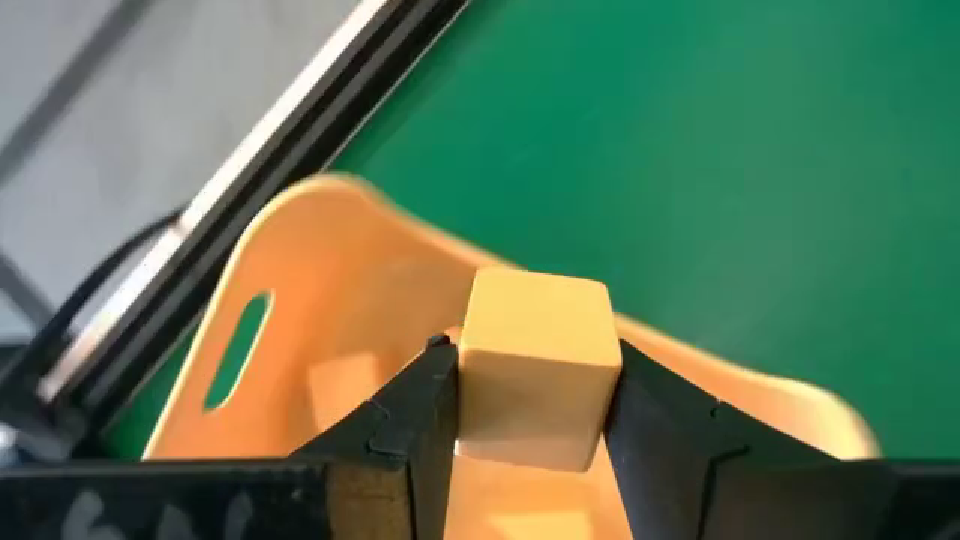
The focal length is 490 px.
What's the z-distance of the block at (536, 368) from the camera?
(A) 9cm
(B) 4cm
(A)
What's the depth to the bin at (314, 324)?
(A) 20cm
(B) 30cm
(A)
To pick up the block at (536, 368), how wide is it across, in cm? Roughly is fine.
3cm
